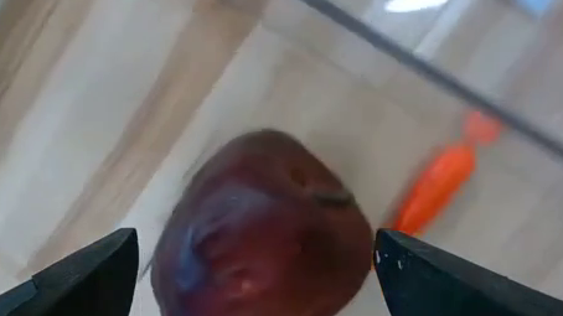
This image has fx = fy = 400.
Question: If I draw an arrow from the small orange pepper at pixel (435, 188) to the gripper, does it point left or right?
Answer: left

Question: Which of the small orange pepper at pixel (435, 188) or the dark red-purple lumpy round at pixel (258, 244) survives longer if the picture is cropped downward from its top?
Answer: the dark red-purple lumpy round

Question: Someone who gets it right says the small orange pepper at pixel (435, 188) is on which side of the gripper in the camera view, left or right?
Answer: right

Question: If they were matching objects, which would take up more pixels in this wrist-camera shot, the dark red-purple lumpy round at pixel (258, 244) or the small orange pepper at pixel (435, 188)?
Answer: the dark red-purple lumpy round

